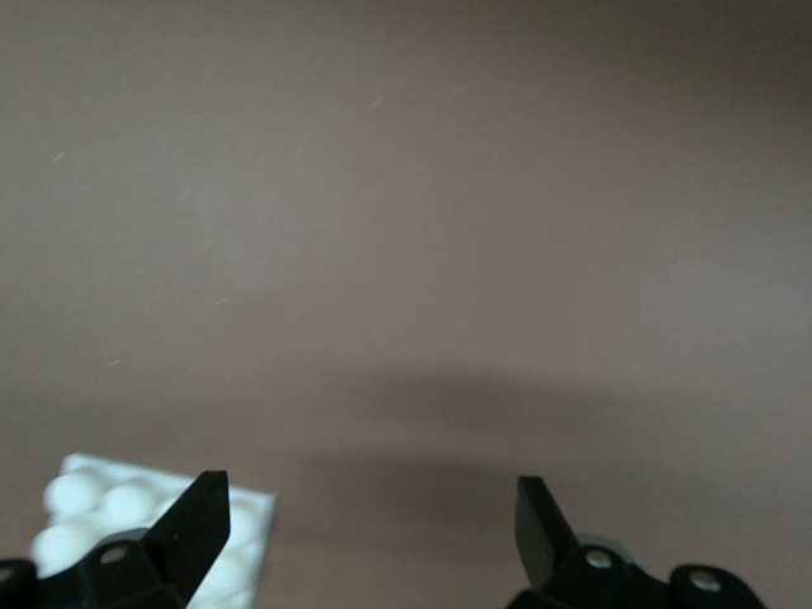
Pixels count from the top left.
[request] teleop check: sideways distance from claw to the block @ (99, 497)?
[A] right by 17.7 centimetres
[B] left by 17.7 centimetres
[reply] B
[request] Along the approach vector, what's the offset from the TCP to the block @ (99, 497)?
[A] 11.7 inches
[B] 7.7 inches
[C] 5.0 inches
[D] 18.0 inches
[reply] C
